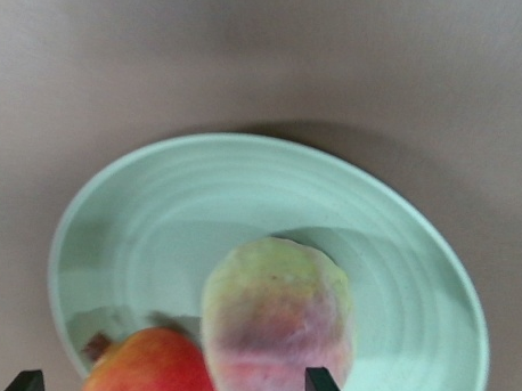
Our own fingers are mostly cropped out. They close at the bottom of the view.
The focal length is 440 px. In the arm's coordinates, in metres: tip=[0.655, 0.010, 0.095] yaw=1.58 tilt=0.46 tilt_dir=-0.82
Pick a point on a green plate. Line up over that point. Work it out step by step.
Green plate: at (145, 231)
Spot straight below the gripper: (216, 302)
Error right in the picture ≈ -0.056 m
Error up in the picture ≈ 0.010 m
Picture right, in the arm's axes = (cos(yaw), sin(yaw)) = (cos(1.58), sin(1.58)) = (-0.009, 1.000)
Picture up, in the arm's axes = (-sin(yaw), cos(yaw)) = (-1.000, -0.009)
Move = error right × picture right + error up × picture up = -0.056 × (-0.009, 1.000) + 0.010 × (-1.000, -0.009) = (-0.009, -0.056) m
Goal = tip + move = (0.655, 0.010) + (-0.009, -0.056) = (0.646, -0.046) m
Distance to move = √((-0.009)² + (-0.056)²) = 0.057 m
Lined up before the move (within 0.02 m)? 0.057 ≥ 0.02, so no
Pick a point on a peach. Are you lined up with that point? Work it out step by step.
Peach: at (276, 299)
Spot straight below the gripper: (216, 302)
Error right in the picture ≈ 0.027 m
Error up in the picture ≈ 0.009 m
Picture right, in the arm's axes = (cos(yaw), sin(yaw)) = (cos(1.58), sin(1.58)) = (-0.009, 1.000)
Picture up, in the arm's axes = (-sin(yaw), cos(yaw)) = (-1.000, -0.009)
Move = error right × picture right + error up × picture up = 0.027 × (-0.009, 1.000) + 0.009 × (-1.000, -0.009) = (-0.009, 0.027) m
Goal = tip + move = (0.655, 0.010) + (-0.009, 0.027) = (0.646, 0.037) m
Distance to move = √((-0.009)² + 0.027²) = 0.028 m
Lined up (within 0.02 m)? 0.028 ≥ 0.02, so no
